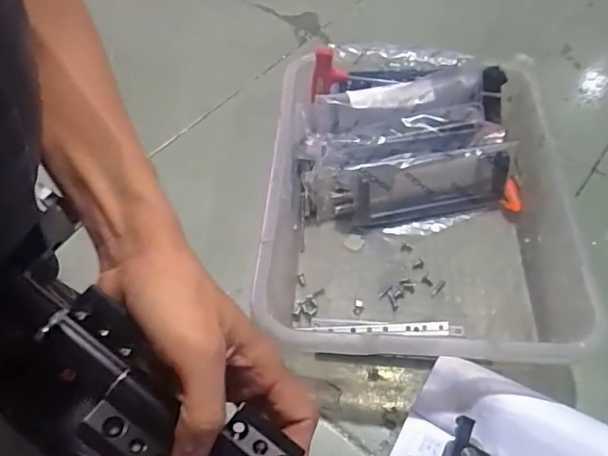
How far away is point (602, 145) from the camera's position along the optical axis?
555 millimetres

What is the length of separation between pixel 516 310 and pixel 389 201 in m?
0.158

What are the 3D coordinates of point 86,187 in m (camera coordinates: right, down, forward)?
(-0.115, -0.022, 0.276)

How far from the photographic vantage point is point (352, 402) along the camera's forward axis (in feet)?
1.397

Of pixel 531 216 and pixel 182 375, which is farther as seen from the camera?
pixel 531 216

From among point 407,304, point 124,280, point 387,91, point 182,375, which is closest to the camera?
point 182,375

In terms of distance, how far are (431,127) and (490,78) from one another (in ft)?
0.342

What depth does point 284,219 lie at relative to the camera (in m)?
0.477

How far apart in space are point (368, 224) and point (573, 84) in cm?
32.3

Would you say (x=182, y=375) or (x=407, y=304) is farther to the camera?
(x=407, y=304)

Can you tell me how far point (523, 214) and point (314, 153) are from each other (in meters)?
0.214

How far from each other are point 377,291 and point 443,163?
0.140 meters

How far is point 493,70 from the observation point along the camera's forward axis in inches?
21.30

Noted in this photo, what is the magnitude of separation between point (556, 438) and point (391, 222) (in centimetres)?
23.6

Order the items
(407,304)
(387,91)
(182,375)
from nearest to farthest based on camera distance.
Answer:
(182,375) → (407,304) → (387,91)

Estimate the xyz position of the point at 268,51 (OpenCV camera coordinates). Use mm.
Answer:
(-47, -237, 693)

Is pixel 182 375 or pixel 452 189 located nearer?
pixel 182 375

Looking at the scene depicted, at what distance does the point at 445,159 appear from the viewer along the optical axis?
1.623 feet

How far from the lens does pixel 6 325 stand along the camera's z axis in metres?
0.350

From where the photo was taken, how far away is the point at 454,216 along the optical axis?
520mm

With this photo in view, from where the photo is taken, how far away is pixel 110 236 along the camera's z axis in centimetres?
27.3

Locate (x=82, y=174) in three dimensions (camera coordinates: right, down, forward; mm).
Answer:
(-117, -28, 275)

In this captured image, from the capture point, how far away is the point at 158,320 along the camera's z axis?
23.9cm
